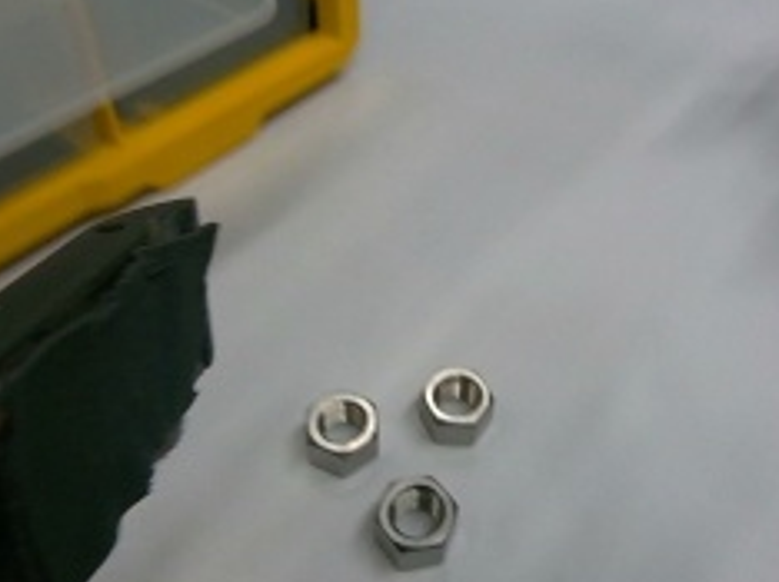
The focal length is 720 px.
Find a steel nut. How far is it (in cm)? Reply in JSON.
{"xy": [457, 397], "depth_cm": 22.8}
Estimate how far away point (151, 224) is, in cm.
8.6
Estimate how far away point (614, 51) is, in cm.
41.3
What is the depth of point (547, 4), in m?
0.450
